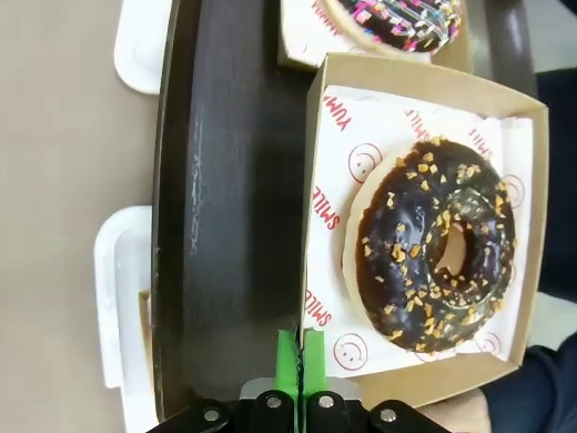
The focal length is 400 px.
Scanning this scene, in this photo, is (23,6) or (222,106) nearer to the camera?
(222,106)

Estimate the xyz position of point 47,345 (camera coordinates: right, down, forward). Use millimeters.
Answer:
(-252, 130, 350)

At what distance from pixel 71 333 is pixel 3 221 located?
136 mm

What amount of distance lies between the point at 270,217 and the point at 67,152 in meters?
0.267

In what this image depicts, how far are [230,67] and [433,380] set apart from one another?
0.201m

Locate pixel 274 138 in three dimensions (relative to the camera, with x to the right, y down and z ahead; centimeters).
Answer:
(-0.8, -4.3, 21.5)

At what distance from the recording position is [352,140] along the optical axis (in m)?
0.185

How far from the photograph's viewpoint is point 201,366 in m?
0.198

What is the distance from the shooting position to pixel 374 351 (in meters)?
0.195

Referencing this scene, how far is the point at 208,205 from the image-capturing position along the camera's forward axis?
0.652ft

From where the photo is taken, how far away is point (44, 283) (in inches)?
13.85

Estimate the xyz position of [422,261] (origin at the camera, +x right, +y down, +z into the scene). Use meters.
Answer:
(0.057, 0.019, 0.163)

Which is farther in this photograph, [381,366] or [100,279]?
[100,279]

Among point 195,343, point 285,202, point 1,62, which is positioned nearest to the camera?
point 195,343

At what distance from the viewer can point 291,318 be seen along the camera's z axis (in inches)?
8.75

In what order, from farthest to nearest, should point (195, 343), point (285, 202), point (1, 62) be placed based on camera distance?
point (1, 62), point (285, 202), point (195, 343)

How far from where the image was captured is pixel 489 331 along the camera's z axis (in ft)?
0.742

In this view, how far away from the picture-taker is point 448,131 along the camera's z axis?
204 mm

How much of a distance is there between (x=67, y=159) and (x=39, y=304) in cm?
15.1

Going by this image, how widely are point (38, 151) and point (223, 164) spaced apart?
0.267 meters

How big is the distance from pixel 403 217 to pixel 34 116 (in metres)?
0.373

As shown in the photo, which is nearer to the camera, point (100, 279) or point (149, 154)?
point (100, 279)

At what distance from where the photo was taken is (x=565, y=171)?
40.5 centimetres
